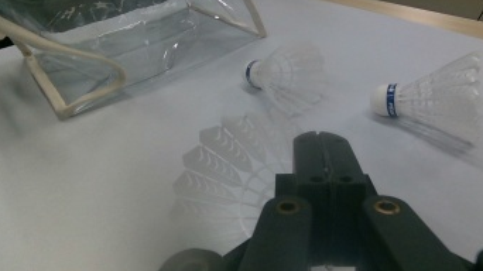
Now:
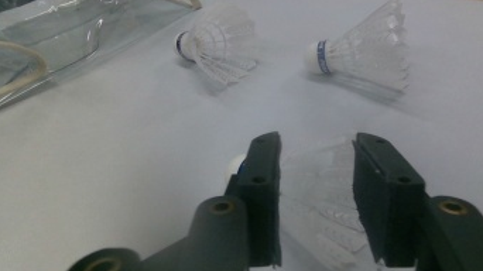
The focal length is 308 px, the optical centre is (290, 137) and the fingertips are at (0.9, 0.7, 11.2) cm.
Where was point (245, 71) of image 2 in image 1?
[309, 104]
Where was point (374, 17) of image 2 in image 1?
[451, 68]
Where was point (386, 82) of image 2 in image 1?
[455, 133]
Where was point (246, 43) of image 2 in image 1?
[313, 77]
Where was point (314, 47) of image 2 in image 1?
[383, 89]
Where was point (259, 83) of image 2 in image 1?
[322, 118]
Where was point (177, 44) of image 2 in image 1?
[246, 71]
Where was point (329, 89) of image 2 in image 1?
[394, 132]
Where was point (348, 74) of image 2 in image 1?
[414, 119]
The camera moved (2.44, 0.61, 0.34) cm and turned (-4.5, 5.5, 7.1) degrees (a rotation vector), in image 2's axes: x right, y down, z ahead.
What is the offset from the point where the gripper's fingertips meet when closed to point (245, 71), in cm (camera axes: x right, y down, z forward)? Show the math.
Same point in image 1: (309, 104)
Lens distortion: small
Corrected for the turn = (309, 104) rotated by (4.5, -5.5, -7.1) degrees = (274, 79)
Parallax in x = 274 − 245 = 29 px
Pixels from centre = 274 − 290 = -16 px
Depth = (focal length × move right − pixels from centre × move ahead) / parallax = (308 × 2.44 − (-16) × 0.34) / 29 = (751.52 − (-5.44)) / 29 = 756.96 / 29 = 26.1 cm
Right of the camera = (x − centre x) × depth / focal length = (245 − 290) × 26.1 / 308 = -3.8 cm
Down from the camera = (y − centre y) × depth / focal length = (71 − 137) × 26.1 / 308 = -5.6 cm
Offset = (right, down, depth) − fingertips = (-3.8, -5.6, 26.1) − (0.9, 0.7, 11.2) = (-4.7, -6.3, 14.9) cm
Between the fingers? no
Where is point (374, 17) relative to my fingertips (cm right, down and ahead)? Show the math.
Same point in image 1: (451, 68)
Lens distortion: small
Corrected for the turn = (451, 68) rotated by (4.5, -5.5, -7.1) degrees = (407, 28)
Parallax in x = 407 − 374 = 33 px
Pixels from centre = 407 − 290 = 117 px
Depth = (focal length × move right − pixels from centre × move ahead) / parallax = (308 × 2.44 − 117 × 0.34) / 33 = (751.52 − 39.78) / 33 = 711.74 / 33 = 21.6 cm
Right of the camera = (x − centre x) × depth / focal length = (374 − 290) × 21.6 / 308 = 5.9 cm
Down from the camera = (y − centre y) × depth / focal length = (17 − 137) × 21.6 / 308 = -8.4 cm
Offset = (right, down, depth) − fingertips = (5.9, -8.4, 21.6) − (0.9, 0.7, 11.2) = (5.0, -9.1, 10.4) cm
Between the fingers? no
